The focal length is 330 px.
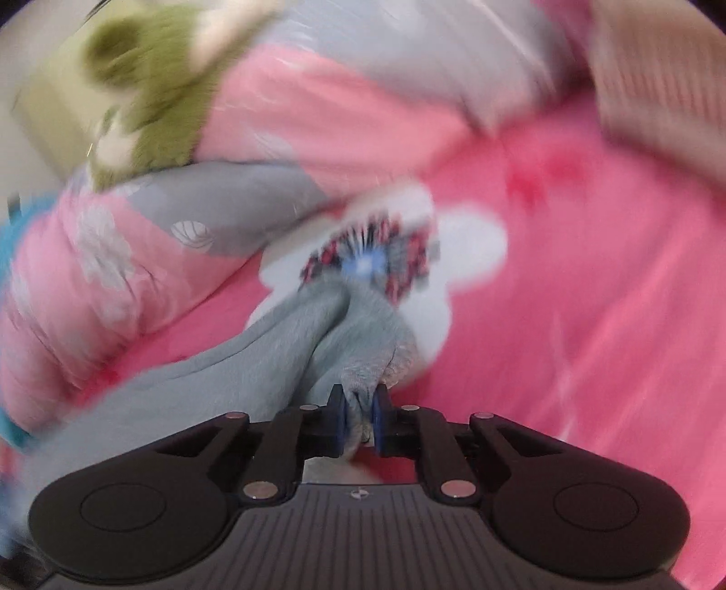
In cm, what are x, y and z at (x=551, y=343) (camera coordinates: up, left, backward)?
(-1.6, -9.5, -14.9)

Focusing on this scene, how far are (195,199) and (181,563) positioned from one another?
340mm

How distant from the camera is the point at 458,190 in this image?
0.266 metres

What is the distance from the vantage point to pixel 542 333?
155 mm

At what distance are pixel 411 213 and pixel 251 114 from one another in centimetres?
18.4

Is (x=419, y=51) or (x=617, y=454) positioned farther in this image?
(x=419, y=51)

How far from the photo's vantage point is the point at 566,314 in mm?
155

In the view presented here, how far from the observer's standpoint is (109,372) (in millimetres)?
365

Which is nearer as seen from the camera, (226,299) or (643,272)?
(643,272)

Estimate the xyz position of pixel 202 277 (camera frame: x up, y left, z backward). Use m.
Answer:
(0.038, 0.179, -0.356)

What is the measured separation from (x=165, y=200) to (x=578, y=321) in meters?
0.370

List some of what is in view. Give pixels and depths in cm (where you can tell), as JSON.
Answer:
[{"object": "grey sweatshirt", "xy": [336, 331]}, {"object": "bedsheet", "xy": [590, 295], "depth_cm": 15.4}]

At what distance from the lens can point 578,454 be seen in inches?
2.46

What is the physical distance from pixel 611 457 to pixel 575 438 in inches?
0.77

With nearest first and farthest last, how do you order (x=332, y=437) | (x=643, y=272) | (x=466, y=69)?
1. (x=332, y=437)
2. (x=643, y=272)
3. (x=466, y=69)

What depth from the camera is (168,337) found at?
343 millimetres

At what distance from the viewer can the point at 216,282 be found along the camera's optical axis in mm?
358

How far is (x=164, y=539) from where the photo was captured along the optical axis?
0.039m
